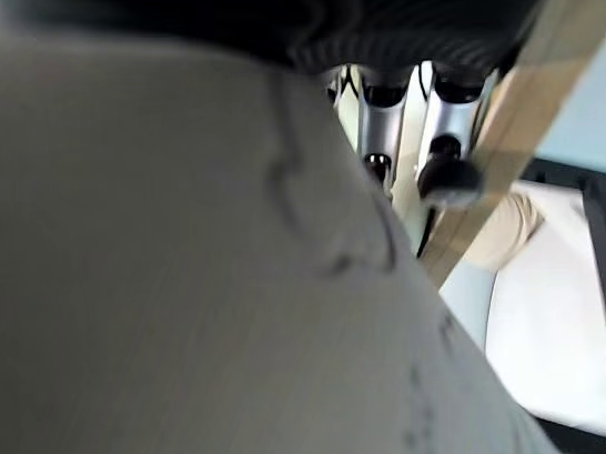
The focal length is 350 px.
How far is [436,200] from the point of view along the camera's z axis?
0.402 ft

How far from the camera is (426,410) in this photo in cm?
4.7

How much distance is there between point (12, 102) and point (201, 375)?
38 mm

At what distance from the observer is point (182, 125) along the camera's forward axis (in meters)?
0.044

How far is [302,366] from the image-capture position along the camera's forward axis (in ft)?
0.131

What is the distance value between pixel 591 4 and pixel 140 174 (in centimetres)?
9.7

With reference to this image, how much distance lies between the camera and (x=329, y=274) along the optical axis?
81mm

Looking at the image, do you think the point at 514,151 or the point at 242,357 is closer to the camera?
the point at 242,357

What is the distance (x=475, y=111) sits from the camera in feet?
0.360

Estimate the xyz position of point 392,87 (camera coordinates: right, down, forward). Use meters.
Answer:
(0.028, -0.044, 0.112)

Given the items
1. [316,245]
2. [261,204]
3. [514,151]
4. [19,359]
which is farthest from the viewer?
[514,151]

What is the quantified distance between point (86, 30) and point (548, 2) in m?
0.085

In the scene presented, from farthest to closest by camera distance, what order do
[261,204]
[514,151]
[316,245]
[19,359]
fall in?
[514,151] → [316,245] → [261,204] → [19,359]

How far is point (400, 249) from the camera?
0.300 feet

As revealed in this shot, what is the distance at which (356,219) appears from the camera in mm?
102

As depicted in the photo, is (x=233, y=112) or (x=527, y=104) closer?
(x=233, y=112)

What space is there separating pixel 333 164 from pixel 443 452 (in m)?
0.077

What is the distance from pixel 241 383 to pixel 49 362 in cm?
1.8

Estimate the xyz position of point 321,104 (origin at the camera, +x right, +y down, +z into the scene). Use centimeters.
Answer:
(0.3, -2.3, 6.7)

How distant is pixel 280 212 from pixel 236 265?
1.77 inches

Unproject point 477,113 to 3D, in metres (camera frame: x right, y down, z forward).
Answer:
(0.056, -0.036, 0.113)

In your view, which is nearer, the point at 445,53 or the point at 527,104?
the point at 445,53

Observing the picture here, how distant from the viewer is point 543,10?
0.073m
